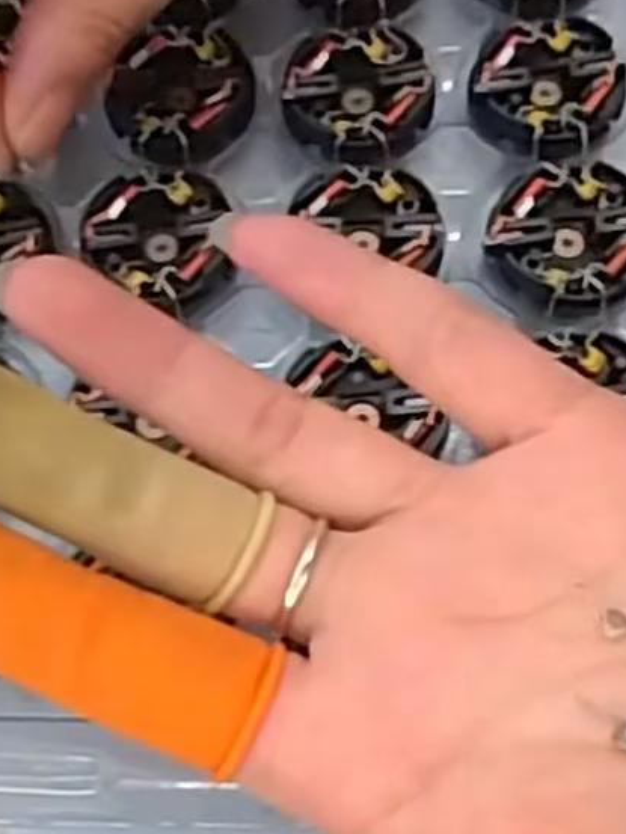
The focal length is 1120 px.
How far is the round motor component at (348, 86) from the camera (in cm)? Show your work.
Opposite edges: (280, 94), (435, 94)
Real span ≈ 3.3 cm
Apparent span = 435 - 280 = 155 px
Distance = focal length × real span / apparent span = 1120 × 3.3 / 155 = 23.8 cm
